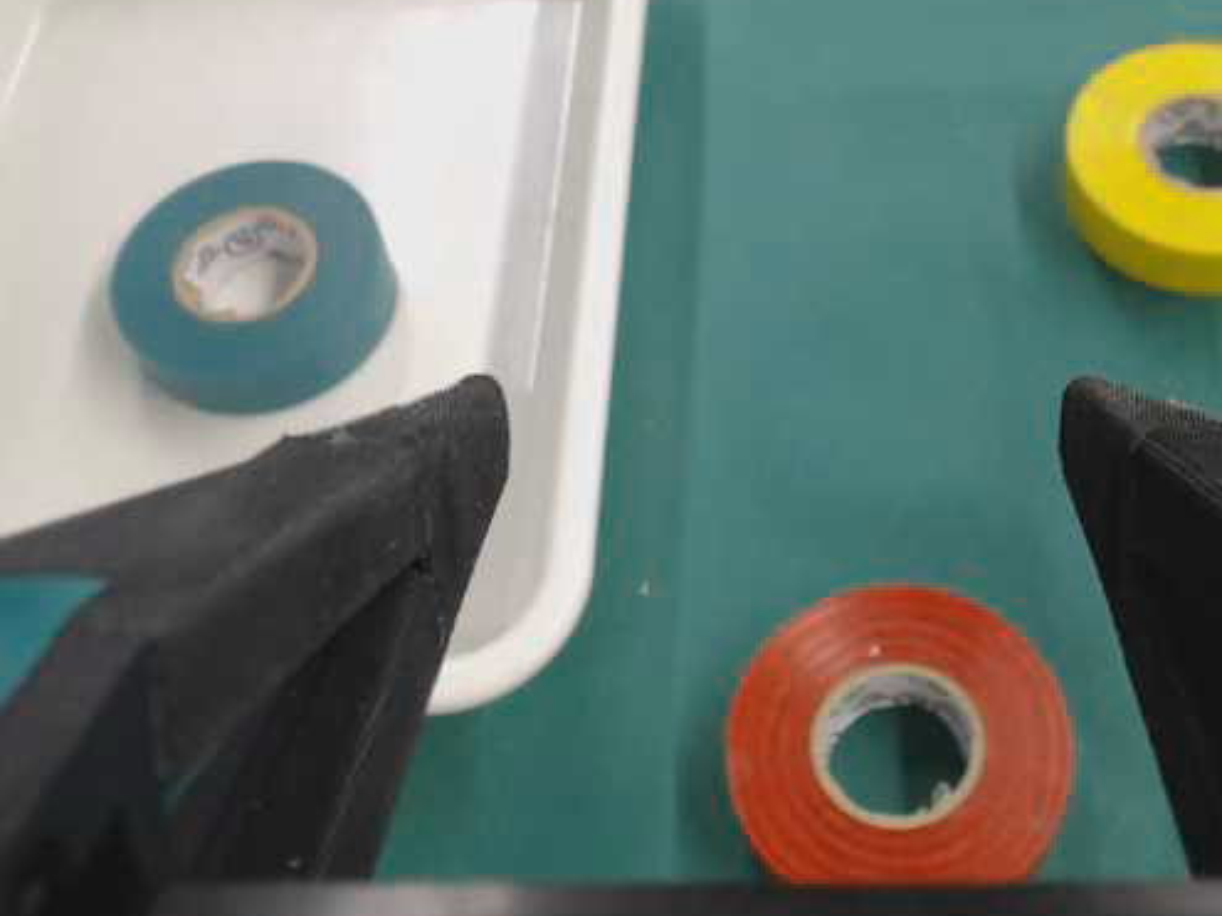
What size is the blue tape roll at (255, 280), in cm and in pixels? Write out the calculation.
Actual span ≈ 6.8 cm
Edges: (126, 338), (379, 237)
Span in pixels = sqrt((379 - 126)^2 + (338 - 237)^2) = 272 px
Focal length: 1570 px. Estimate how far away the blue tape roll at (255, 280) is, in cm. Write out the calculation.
Distance = focal length * actual span / span in pixels = 1570 * 6.8 / 272 = 39.2 cm
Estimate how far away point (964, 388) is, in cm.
40.6
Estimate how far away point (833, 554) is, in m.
0.382
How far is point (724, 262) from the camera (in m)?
0.432
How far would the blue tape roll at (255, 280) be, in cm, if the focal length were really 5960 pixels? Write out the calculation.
Distance = focal length * actual span / span in pixels = 5960 * 6.8 / 272 = 149.0 cm
